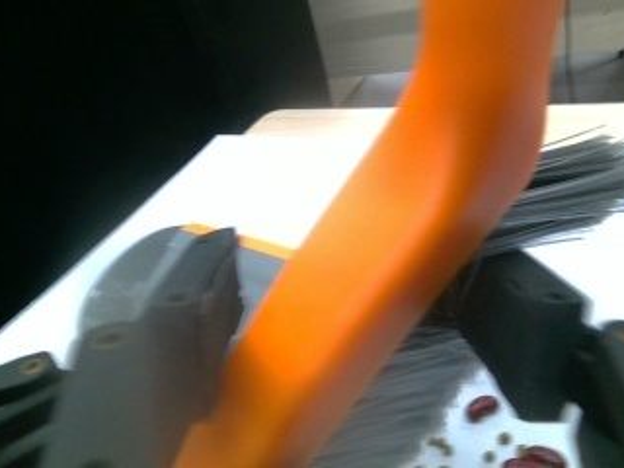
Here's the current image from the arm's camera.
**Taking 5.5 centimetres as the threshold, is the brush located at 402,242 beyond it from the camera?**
Yes

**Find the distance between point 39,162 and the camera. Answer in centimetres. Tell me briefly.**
Point 39,162 is at a depth of 77.6 centimetres.

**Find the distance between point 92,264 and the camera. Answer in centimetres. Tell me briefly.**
Along the camera's viewing axis, point 92,264 is 42.4 centimetres out.

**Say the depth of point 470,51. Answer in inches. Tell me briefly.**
The distance from the camera to point 470,51 is 2.6 inches.

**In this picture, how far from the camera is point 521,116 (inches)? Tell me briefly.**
The estimated depth of point 521,116 from the camera is 2.7 inches.

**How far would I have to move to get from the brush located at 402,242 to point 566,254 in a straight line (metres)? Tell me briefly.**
The distance from the brush located at 402,242 to point 566,254 is 0.232 metres.

